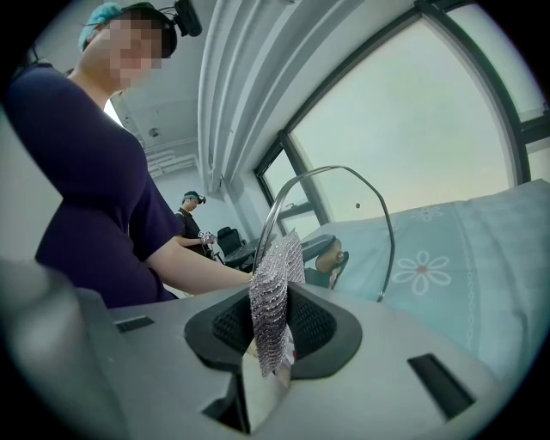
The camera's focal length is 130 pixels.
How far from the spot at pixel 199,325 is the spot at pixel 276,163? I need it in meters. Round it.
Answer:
1.9 m
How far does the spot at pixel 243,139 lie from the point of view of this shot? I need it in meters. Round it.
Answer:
1.5 m
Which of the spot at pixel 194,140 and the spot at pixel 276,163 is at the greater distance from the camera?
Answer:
the spot at pixel 194,140
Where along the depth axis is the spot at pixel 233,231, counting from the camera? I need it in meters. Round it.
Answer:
2.9 m
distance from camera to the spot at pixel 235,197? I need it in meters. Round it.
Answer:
2.7 m
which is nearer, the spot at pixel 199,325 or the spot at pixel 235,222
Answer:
the spot at pixel 199,325
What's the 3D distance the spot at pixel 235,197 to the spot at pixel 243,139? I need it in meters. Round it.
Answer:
1.4 m
